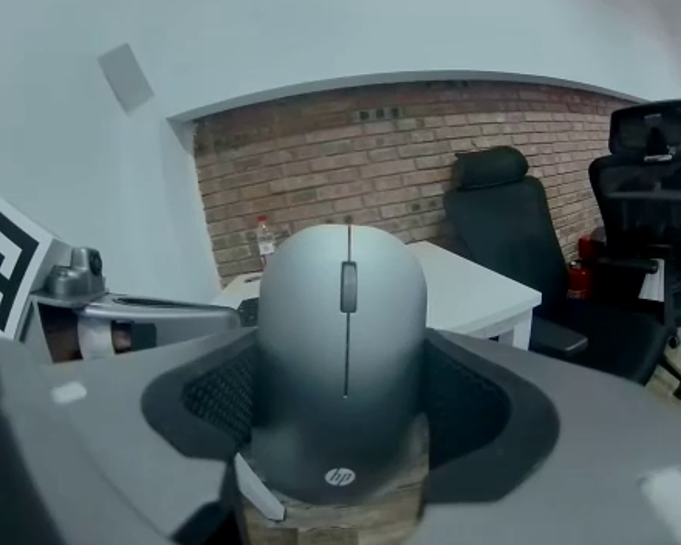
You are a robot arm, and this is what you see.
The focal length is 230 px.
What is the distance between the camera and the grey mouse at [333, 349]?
approximately 7.6 centimetres
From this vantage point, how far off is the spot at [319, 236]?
approximately 8.4 centimetres
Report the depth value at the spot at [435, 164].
approximately 88.2 centimetres
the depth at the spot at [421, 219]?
approximately 95.1 centimetres
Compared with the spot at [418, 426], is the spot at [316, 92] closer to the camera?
no
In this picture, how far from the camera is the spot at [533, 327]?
approximately 45.8 centimetres
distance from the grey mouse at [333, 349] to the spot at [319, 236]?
approximately 3.9 centimetres
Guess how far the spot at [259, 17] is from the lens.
approximately 51.1 centimetres
